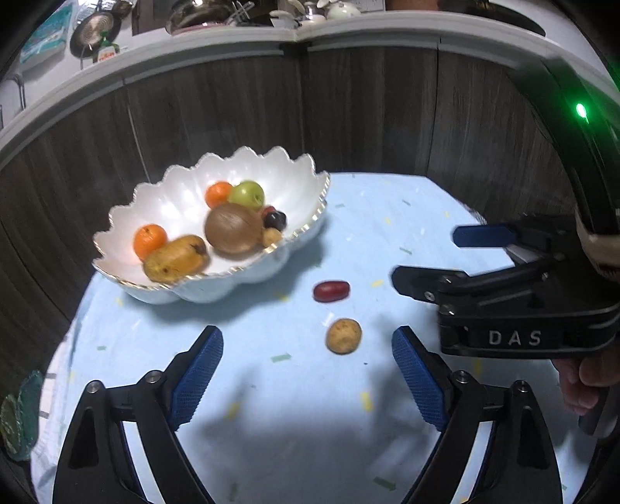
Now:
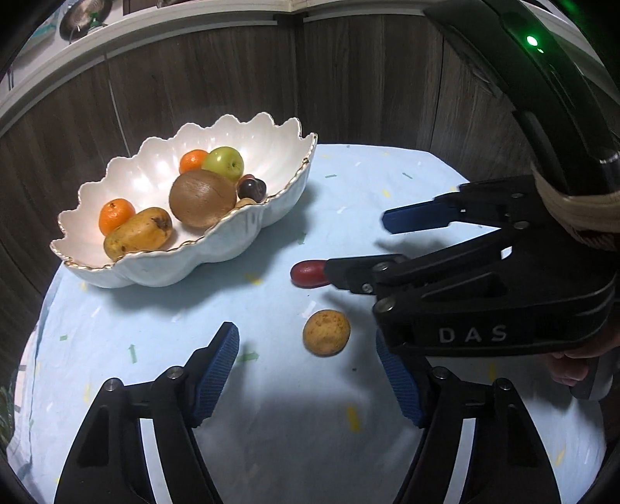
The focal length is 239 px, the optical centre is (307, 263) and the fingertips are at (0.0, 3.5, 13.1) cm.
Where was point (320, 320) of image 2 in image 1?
[339, 325]
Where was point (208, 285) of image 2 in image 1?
[244, 301]
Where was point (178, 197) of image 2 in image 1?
[213, 228]
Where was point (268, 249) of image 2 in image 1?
[291, 271]
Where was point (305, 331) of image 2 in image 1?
[328, 335]
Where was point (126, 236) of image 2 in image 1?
[168, 259]
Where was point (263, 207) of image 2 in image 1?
[295, 241]
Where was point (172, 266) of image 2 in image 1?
[220, 286]
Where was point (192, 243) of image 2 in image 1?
[241, 269]
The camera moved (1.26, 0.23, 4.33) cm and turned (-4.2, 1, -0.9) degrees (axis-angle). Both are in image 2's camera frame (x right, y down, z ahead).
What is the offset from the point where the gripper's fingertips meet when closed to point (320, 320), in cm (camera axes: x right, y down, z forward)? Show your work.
Same point in image 1: (339, 325)
Lens distortion: too large to triangulate
Depth by eye ≈ 12.8 cm
Right of the camera = (x - centre x) × depth / focal length = (320 - 307) × 12.8 / 239 = 0.7 cm
Down from the camera = (y - centre y) × depth / focal length = (320 - 263) × 12.8 / 239 = 3.1 cm
Offset = (right, down, depth) - fingertips = (0.7, 3.1, 12.8) - (0.0, 3.5, 13.1) = (0.7, -0.4, -0.3) cm
Is that point where the fingertips would close? yes
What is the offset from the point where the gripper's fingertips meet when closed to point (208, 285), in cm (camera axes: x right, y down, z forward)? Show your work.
Same point in image 1: (244, 301)
Lens distortion: too large to triangulate
Depth by eye ≈ 17.2 cm
Right of the camera ≈ -7.6 cm
Down from the camera ≈ 1.7 cm
Offset = (right, down, depth) - fingertips = (-7.6, 1.7, 17.2) - (0.0, 3.5, 13.1) = (-7.6, -1.8, 4.1) cm
Is that point where the fingertips would close? no
